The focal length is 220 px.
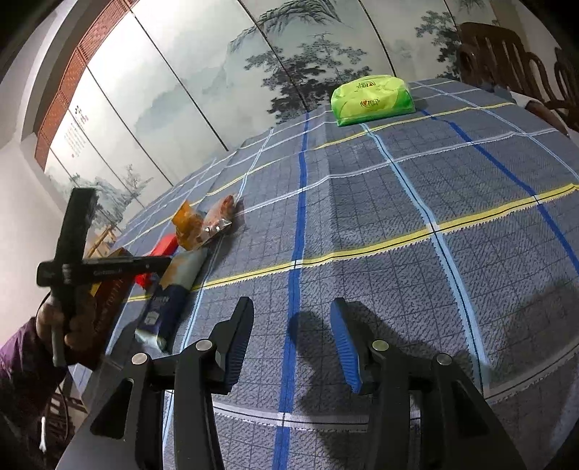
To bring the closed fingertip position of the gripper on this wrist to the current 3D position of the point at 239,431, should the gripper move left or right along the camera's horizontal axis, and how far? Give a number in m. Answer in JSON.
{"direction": "left", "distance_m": 0.032}

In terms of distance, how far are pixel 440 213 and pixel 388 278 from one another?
6.6 centimetres

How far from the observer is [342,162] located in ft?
0.809

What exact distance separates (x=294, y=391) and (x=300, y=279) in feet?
0.257

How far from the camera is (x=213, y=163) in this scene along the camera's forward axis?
1.996 ft

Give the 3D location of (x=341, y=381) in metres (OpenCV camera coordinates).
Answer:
(0.026, 0.071, 0.098)

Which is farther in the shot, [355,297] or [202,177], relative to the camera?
[202,177]

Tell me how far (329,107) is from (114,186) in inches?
71.12

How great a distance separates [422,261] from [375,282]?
3.3 centimetres

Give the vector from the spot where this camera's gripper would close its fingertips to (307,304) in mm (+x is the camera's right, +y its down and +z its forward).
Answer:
(10, 3, 12)

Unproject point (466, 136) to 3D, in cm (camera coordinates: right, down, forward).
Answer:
(20.3, -12.5, 17.3)

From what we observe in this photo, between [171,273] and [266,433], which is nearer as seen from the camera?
[266,433]

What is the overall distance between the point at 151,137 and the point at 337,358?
1.481 metres

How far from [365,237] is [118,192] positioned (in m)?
1.999

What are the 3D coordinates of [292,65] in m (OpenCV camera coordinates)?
(0.009, -0.812, 0.770)

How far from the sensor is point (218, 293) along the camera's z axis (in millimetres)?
191

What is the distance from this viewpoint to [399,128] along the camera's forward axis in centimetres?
24.6

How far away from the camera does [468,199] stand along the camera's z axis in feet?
0.419

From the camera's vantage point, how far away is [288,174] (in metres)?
0.288

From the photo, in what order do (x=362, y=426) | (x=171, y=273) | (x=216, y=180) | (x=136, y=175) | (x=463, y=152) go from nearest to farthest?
1. (x=362, y=426)
2. (x=463, y=152)
3. (x=171, y=273)
4. (x=216, y=180)
5. (x=136, y=175)

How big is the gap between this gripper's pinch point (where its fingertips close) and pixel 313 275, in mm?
34

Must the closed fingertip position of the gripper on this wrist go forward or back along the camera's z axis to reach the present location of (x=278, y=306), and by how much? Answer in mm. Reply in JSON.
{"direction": "forward", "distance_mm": 23}

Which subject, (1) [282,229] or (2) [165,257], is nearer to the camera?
(1) [282,229]

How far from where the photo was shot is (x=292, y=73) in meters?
0.799

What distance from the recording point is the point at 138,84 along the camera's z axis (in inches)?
31.11

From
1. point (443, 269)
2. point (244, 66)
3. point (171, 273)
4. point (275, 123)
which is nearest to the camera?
point (443, 269)

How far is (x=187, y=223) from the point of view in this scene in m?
0.259
